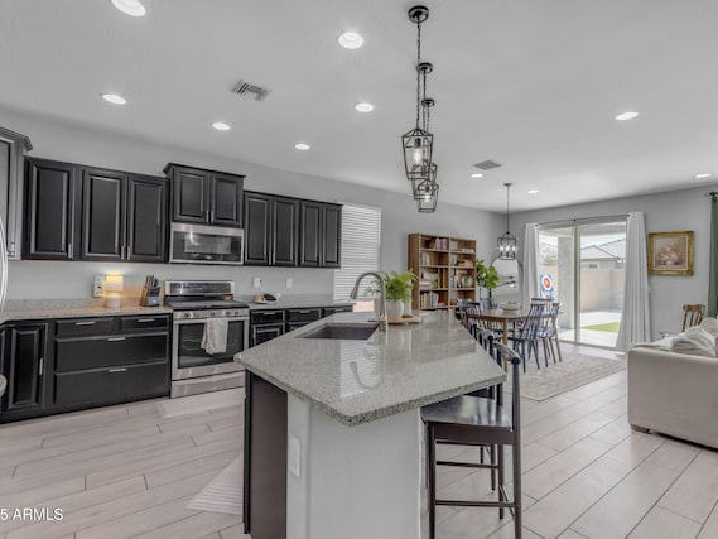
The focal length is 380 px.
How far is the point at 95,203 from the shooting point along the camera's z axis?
3.80m

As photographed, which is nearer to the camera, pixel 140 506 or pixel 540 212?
pixel 140 506

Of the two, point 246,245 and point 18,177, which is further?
point 246,245

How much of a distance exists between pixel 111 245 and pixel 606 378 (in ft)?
19.2

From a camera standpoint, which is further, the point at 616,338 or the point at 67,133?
the point at 616,338

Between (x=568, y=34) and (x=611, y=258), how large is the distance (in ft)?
18.6

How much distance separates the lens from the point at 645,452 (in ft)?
8.89

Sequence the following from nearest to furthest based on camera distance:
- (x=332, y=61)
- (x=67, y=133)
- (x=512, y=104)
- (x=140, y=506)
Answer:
(x=140, y=506) → (x=332, y=61) → (x=512, y=104) → (x=67, y=133)

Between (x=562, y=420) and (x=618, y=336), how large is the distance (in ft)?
13.2

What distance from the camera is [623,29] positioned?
2.12 meters

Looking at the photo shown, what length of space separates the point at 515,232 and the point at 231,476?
7.29 m

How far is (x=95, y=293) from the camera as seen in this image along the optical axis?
4.00 meters

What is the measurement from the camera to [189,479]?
7.96 feet

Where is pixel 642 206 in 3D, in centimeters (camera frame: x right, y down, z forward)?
(476, -106, 613)

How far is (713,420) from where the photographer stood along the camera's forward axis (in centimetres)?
268

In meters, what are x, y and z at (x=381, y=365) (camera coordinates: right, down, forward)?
(0.10, 0.39, 1.55)

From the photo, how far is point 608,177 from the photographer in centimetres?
515

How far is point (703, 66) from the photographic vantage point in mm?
2431

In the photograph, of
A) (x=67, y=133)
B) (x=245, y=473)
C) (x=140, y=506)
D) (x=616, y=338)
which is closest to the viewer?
(x=245, y=473)

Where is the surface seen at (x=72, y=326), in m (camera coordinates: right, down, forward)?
(-2.53, 0.50, 3.49)

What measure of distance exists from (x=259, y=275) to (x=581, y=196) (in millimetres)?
5463

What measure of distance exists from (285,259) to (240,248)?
62cm

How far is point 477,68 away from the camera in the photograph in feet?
8.45
